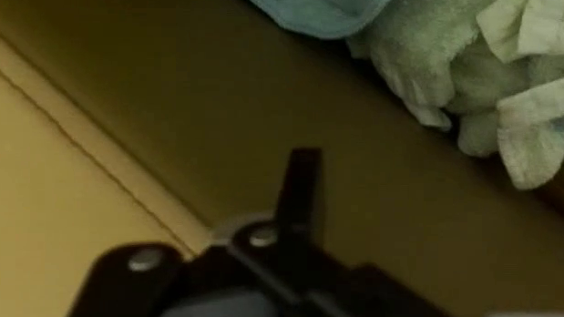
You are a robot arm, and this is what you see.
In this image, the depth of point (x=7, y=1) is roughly 0.199m.
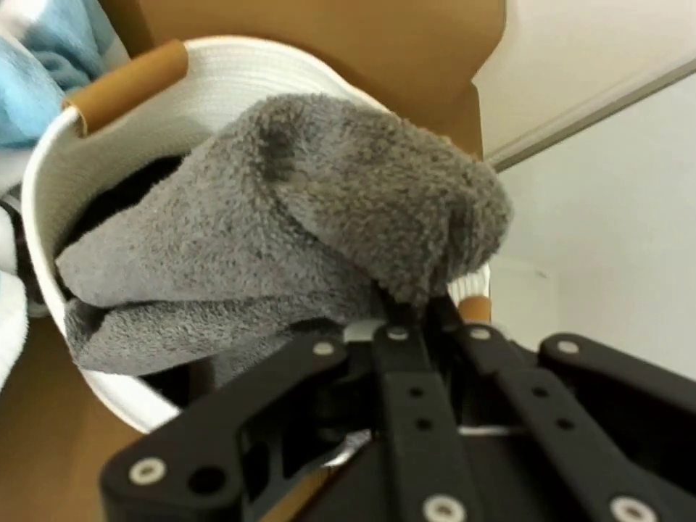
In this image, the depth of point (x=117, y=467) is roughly 0.084m.
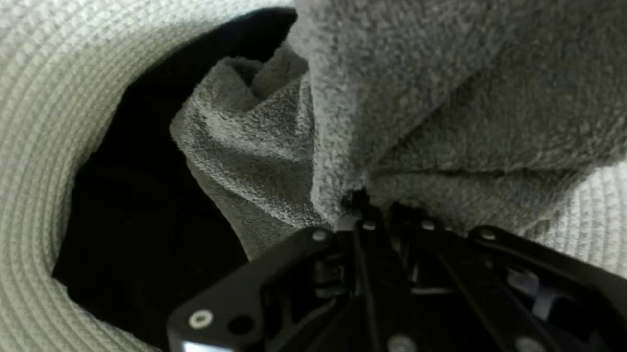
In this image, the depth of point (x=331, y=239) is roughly 0.124m.
